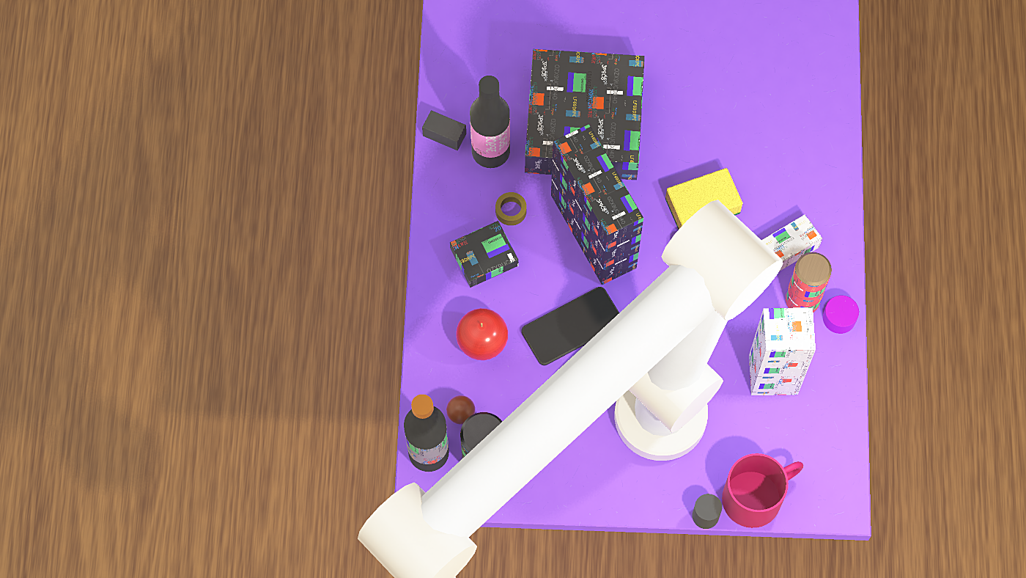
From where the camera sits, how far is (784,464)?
3.150m

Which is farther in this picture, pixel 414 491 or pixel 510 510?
pixel 510 510

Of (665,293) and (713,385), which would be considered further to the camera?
(713,385)

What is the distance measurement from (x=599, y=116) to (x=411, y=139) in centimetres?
111.8

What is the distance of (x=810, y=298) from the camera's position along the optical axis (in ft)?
10.360

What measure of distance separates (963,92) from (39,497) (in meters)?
2.015

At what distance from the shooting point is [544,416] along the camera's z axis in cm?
268.5

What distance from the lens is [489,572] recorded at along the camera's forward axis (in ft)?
13.213

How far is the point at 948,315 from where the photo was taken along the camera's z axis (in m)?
4.208

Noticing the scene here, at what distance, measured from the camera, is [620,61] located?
10.871 feet

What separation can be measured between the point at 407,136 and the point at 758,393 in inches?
54.56

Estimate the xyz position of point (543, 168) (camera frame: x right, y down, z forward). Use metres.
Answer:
(0.047, -0.186, 3.294)

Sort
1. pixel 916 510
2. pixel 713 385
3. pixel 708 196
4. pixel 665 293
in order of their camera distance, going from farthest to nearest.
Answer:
pixel 916 510
pixel 708 196
pixel 713 385
pixel 665 293

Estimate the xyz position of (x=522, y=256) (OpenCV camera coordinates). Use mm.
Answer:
(15, -50, 3268)

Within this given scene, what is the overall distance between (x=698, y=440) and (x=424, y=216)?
1.800ft

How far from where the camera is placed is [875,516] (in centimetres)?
406.4

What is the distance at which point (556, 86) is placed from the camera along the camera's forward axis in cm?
329.8
